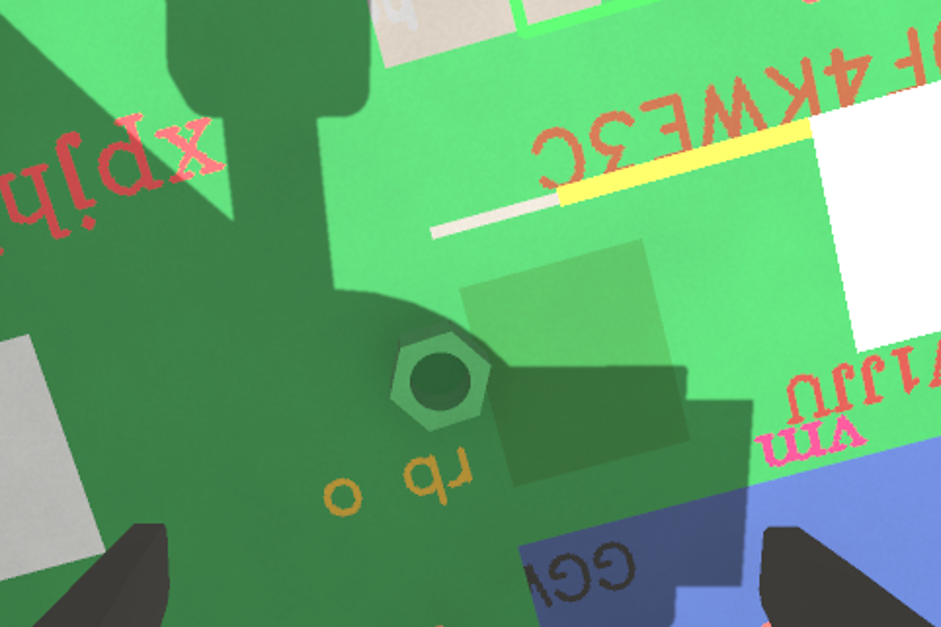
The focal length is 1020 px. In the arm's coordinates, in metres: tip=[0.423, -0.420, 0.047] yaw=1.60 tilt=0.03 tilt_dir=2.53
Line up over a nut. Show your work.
Nut: pixel (451, 401)
Going straight down, the gripper lands at: (445, 451)
Error right in the picture ≈ 0.001 m
Error up in the picture ≈ 0.012 m
Picture right, in the arm's axes = (cos(yaw), sin(yaw)) = (cos(1.60), sin(1.60)) = (-0.029, 1.000)
Picture up, in the arm's axes = (-sin(yaw), cos(yaw)) = (-1.000, -0.029)
Move = error right × picture right + error up × picture up = 0.001 × (-0.029, 1.000) + 0.012 × (-1.000, -0.029) = (-0.012, 0.001) m
Target = tip + move = (0.423, -0.420) + (-0.012, 0.001) = (0.411, -0.419) m
Length of the move = √((-0.012)² + 0.001²) = 0.012 m
Already lined up (within 0.02 m)? 0.012 < 0.02, so yes
